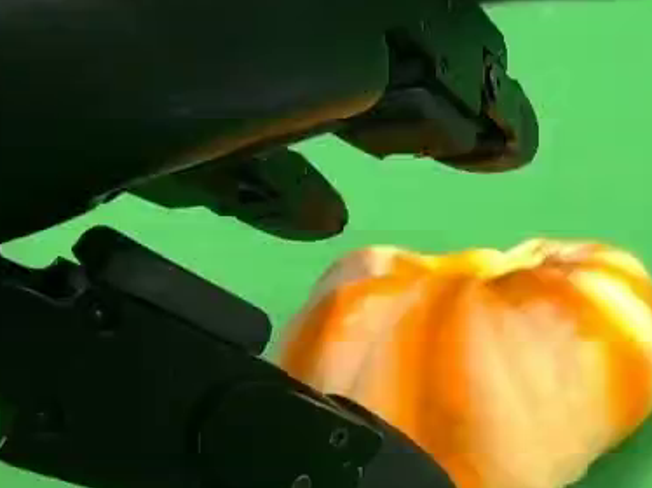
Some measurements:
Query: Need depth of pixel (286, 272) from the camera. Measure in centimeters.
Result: 29 cm
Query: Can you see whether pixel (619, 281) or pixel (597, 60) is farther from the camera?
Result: Pixel (597, 60)
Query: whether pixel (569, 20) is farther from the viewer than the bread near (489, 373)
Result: Yes
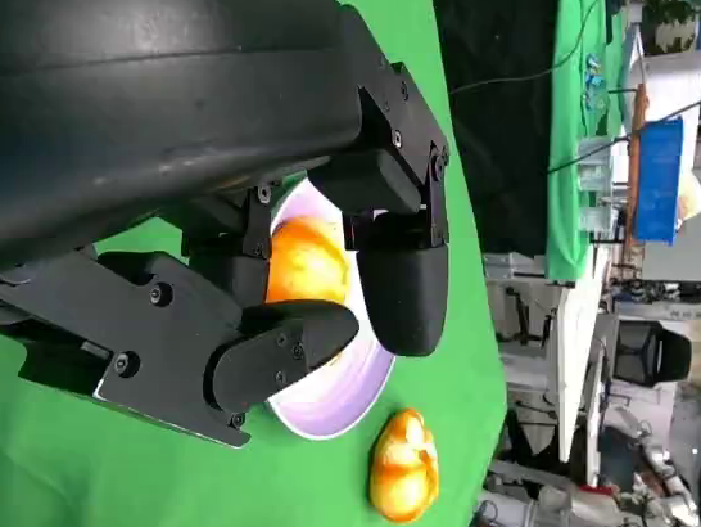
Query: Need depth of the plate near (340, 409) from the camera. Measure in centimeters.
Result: 40 cm
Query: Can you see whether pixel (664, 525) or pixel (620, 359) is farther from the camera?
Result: Pixel (620, 359)
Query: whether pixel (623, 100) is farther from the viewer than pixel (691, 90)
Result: No
